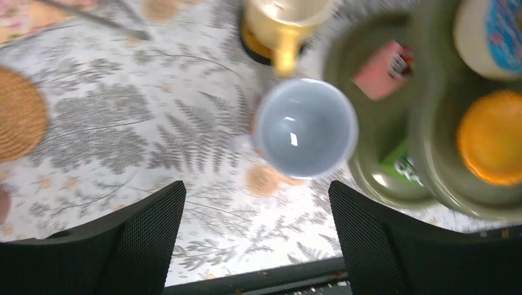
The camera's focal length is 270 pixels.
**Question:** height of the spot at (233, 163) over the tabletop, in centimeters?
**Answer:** The spot at (233, 163) is 0 centimetres above the tabletop.

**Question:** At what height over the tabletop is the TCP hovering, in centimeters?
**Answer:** To bring its tips level with the tabletop, the hand must descend 18 centimetres.

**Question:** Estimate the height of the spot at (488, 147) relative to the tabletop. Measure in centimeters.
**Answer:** Relative to the tabletop, the height of the spot at (488, 147) is 15 centimetres.

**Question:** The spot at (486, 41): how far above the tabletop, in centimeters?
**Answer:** The spot at (486, 41) is 16 centimetres above the tabletop.

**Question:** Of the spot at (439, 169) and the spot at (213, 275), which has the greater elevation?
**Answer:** Of the spot at (439, 169) and the spot at (213, 275), the spot at (439, 169) is higher.

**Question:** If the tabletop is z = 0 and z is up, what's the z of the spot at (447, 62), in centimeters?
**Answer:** Relative to the tabletop, the height of the spot at (447, 62) is 14 centimetres.

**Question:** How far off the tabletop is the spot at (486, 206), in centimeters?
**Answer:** The spot at (486, 206) is 14 centimetres above the tabletop.

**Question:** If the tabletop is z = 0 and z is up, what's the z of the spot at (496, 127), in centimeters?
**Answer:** Measured up from the tabletop, the spot at (496, 127) is at 15 centimetres.

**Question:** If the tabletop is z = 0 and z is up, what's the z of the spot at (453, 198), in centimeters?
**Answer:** Measured up from the tabletop, the spot at (453, 198) is at 14 centimetres.

